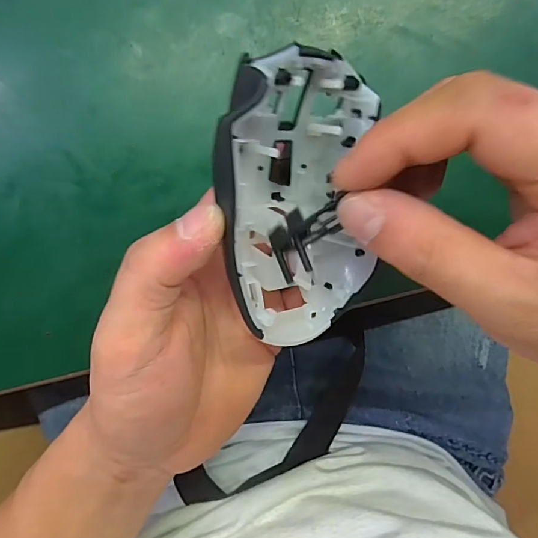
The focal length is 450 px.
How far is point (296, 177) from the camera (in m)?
0.152
